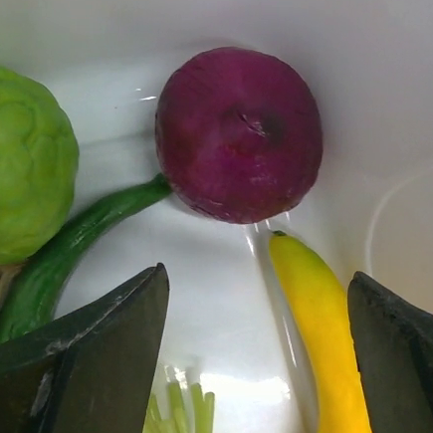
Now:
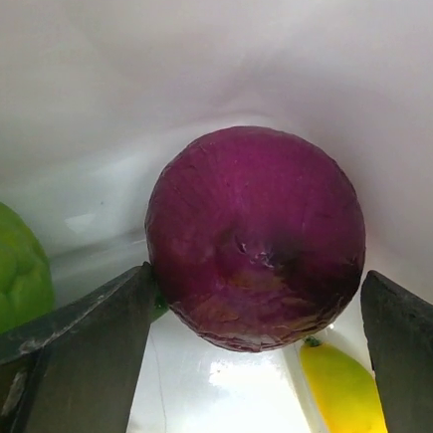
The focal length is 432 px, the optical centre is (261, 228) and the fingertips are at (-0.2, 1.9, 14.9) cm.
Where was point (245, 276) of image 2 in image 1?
[243, 143]
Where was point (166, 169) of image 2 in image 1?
[175, 73]
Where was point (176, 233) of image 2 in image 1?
[186, 114]
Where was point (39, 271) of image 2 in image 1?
[71, 136]
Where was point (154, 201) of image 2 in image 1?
[165, 95]
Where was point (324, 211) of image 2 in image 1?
[299, 109]
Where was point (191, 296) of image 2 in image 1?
[195, 163]
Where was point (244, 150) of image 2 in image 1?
[241, 58]
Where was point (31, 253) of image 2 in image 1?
[66, 122]
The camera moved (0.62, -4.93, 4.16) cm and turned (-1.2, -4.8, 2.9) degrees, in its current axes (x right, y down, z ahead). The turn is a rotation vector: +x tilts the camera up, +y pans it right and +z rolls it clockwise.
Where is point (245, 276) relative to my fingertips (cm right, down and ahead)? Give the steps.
Match in image 1: (243, 143)
Lens distortion: small
Without the rotation = (243, 143) rotated by (1.2, 4.8, -2.9) degrees = (275, 134)
Shift in y = 134 - 276 = -142 px
Pixels from centre = 134 - 228 = -94 px
Depth = (focal length * move down - pixels from centre * move ahead) / shift = (432 * (-4.93) - (-94) * 4.16) / (-142) = (-2129.76 - (-391.04)) / (-142) = -1738.72 / (-142) = 12.2 cm
Right of the camera = (x - centre x) * depth / focal length = (245 - 261) * 12.2 / 432 = -0.5 cm
Down from the camera = (y - centre y) * depth / focal length = (276 - 228) * 12.2 / 432 = 1.4 cm
Offset = (right, down, depth) - fingertips = (-0.5, 1.4, 12.2) - (-0.2, 1.9, 14.9) = (-0.3, -0.5, -2.7) cm
Between the fingers? no
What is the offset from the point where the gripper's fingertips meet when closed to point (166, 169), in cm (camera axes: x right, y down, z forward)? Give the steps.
Match in image 1: (175, 73)
Lens distortion: small
Without the rotation = (175, 73) rotated by (1.2, 4.8, -2.9) degrees = (204, 69)
Shift in y = 69 - 169 = -100 px
Pixels from centre = 69 - 228 = -159 px
Depth = (focal length * move down - pixels from centre * move ahead) / shift = (432 * (-4.93) - (-159) * 4.16) / (-100) = (-2129.76 - (-661.44)) / (-100) = -1468.32 / (-100) = 14.7 cm
Right of the camera = (x - centre x) * depth / focal length = (166 - 261) * 14.7 / 432 = -3.2 cm
Down from the camera = (y - centre y) * depth / focal length = (169 - 228) * 14.7 / 432 = -2.0 cm
Offset = (right, down, depth) - fingertips = (-3.2, -2.0, 14.7) - (-0.2, 1.9, 14.9) = (-3.0, -3.9, -0.2) cm
Between the fingers? no
